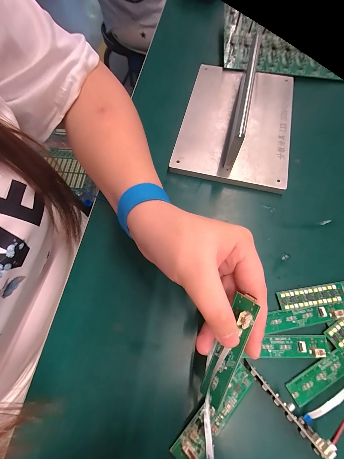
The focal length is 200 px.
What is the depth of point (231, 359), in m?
0.134
